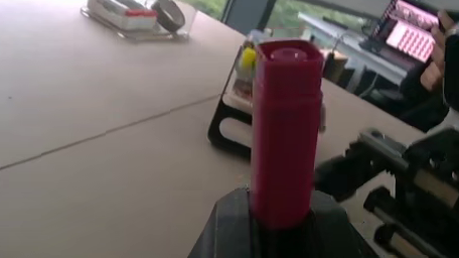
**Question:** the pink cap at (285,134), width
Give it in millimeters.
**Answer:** 12 mm.

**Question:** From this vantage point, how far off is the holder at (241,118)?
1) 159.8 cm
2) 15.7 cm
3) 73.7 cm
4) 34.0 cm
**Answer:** 4) 34.0 cm

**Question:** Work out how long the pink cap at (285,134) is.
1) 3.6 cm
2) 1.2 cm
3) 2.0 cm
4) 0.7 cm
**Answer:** 1) 3.6 cm

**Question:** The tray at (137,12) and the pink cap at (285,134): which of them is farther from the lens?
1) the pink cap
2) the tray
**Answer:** 2) the tray

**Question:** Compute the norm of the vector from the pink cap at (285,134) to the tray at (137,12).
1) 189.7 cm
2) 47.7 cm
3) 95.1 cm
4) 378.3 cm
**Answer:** 2) 47.7 cm

